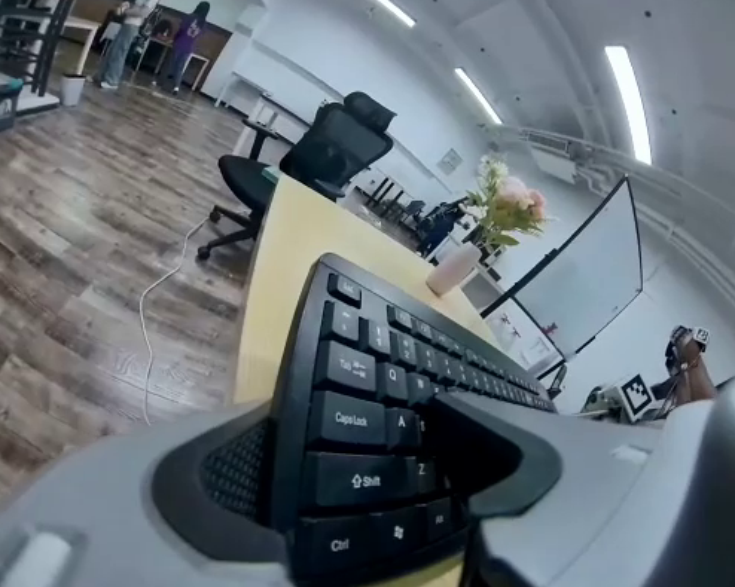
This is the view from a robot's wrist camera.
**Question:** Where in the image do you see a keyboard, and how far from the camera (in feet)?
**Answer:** (x=371, y=357), 0.3ft

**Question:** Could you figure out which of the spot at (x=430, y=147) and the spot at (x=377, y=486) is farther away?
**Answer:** the spot at (x=430, y=147)

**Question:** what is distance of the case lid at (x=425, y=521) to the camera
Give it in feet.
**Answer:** I can't tell, because I don't see any case lid.

